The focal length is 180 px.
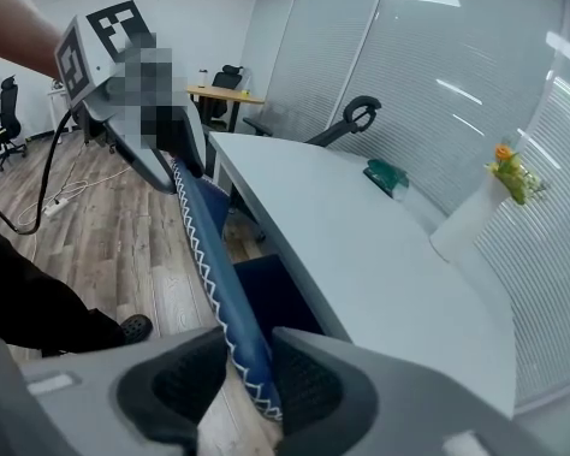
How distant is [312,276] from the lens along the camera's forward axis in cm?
21.3

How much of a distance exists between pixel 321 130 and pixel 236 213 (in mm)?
969

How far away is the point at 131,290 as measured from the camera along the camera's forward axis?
684 mm

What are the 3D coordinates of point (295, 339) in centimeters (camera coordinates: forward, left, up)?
(8.7, -0.7, -6.0)

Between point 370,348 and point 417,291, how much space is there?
16.7 cm

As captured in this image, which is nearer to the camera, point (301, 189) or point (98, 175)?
point (301, 189)

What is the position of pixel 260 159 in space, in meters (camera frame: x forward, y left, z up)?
(0.417, 0.056, 0.165)

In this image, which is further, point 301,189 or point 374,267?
point 301,189

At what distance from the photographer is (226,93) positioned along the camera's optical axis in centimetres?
146.4

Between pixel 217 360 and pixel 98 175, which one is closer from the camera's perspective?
pixel 217 360

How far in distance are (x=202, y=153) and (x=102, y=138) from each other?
123 mm

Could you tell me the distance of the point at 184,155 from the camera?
0.192m

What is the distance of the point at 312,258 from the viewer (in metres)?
0.236

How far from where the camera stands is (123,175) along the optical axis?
1.210 metres

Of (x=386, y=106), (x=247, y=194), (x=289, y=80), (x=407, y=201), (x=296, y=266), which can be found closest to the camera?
(x=296, y=266)

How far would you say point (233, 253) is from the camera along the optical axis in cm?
112.2

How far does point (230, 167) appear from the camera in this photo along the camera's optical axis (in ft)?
1.228

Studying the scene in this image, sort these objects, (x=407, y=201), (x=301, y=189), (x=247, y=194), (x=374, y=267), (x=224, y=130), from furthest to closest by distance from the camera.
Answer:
1. (x=224, y=130)
2. (x=407, y=201)
3. (x=301, y=189)
4. (x=247, y=194)
5. (x=374, y=267)

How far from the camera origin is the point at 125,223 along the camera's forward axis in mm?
922

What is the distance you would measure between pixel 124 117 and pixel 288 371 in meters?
0.239

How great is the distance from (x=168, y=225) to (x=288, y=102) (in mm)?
1586

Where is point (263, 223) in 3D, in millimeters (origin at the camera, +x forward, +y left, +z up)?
(286, 33, 8)

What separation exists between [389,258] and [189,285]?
3.029 feet
